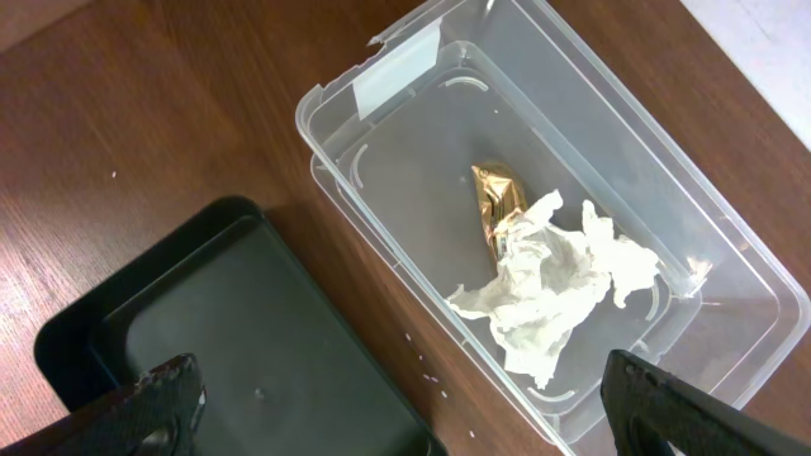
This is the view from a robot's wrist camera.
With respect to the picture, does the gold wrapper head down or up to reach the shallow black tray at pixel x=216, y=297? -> Down.
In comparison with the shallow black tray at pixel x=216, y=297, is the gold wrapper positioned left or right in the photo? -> Right.
